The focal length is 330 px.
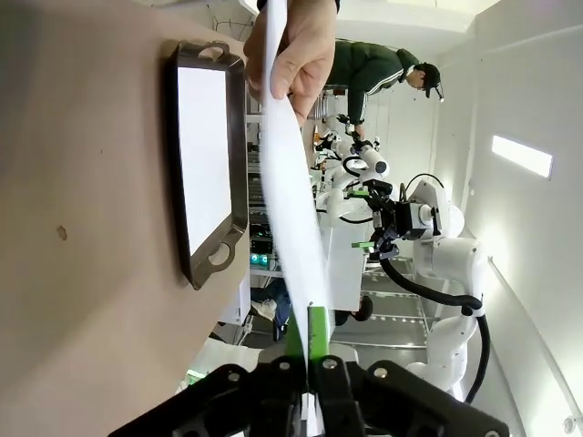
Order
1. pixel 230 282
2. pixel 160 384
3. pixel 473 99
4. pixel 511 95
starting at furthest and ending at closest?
1. pixel 473 99
2. pixel 511 95
3. pixel 230 282
4. pixel 160 384

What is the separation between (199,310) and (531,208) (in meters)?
2.882

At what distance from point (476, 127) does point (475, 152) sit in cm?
30.1

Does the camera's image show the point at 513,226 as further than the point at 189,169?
Yes

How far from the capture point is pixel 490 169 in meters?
3.111

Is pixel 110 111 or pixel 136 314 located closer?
pixel 110 111

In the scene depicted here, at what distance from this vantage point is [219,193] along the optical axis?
0.644 meters

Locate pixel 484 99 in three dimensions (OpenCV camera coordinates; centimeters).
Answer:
(221.0, -139.7, 314.1)

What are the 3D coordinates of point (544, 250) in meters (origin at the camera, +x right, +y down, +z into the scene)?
(2.070, 0.237, 2.124)

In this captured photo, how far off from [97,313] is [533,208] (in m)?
3.059

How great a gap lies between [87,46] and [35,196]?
0.515ft

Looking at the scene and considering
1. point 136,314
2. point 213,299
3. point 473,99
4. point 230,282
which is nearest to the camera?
point 136,314

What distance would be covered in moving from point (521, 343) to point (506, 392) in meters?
0.525

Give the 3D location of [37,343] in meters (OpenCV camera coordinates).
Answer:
(-0.232, 0.112, 0.224)

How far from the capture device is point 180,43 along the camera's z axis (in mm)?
380

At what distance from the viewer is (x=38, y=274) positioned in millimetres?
231

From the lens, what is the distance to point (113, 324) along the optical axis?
0.345 metres

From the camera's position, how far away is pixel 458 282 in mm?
641

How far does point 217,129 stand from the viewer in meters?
0.600

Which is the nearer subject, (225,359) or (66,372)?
(66,372)

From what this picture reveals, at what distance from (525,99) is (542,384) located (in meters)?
2.456

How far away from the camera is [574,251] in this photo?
1722 mm

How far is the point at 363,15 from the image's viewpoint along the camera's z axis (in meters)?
3.513
